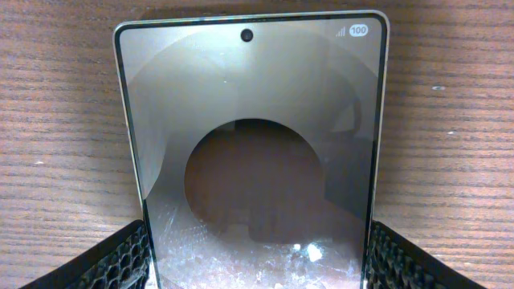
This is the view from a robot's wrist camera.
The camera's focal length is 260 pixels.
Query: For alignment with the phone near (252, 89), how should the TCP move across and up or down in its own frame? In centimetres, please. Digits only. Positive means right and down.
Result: [-0.1, -5.2]
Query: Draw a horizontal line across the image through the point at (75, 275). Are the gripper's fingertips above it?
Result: yes
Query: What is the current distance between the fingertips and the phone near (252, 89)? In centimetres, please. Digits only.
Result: 5.3
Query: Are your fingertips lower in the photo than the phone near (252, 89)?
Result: yes
